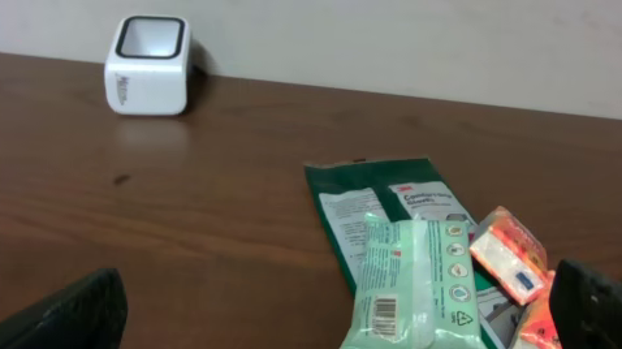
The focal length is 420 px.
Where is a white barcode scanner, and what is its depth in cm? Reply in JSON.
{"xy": [148, 63], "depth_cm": 47.2}
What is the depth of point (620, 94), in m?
0.603
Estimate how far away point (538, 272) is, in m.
0.261
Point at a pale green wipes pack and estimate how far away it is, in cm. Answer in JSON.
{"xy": [419, 297], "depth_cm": 25.8}
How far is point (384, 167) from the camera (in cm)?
43.1
